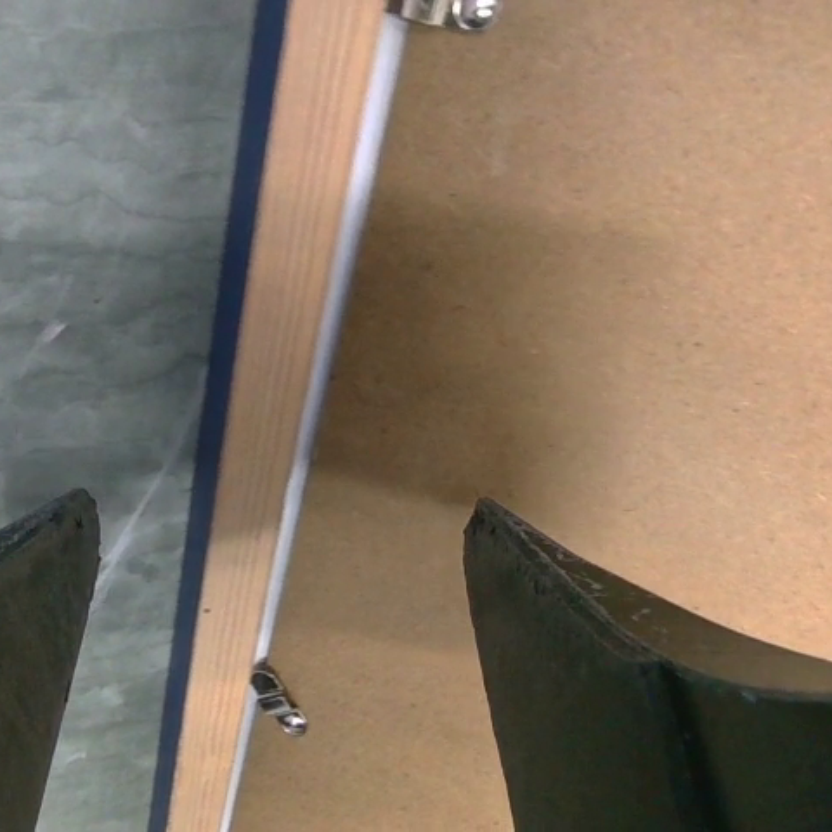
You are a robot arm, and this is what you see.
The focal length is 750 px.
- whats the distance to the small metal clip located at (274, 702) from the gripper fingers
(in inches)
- The fingertips are 2.8 in from the small metal clip located at (274, 702).
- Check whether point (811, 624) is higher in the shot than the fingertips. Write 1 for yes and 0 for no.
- 0.
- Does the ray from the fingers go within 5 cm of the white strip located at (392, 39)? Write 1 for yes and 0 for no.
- 0
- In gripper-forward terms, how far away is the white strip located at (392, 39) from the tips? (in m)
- Close to 0.049 m.
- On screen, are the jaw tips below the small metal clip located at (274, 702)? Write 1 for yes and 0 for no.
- 0.
